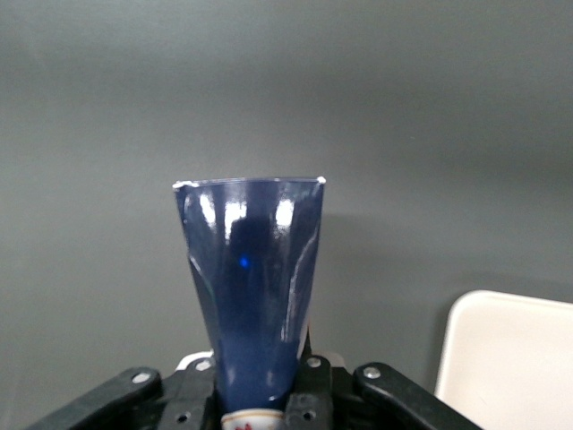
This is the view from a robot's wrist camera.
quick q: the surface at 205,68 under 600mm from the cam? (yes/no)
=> Yes
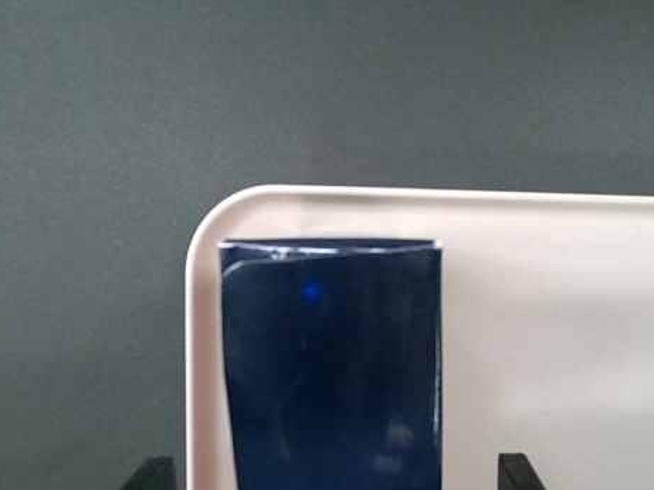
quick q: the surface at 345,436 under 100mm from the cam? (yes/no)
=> No
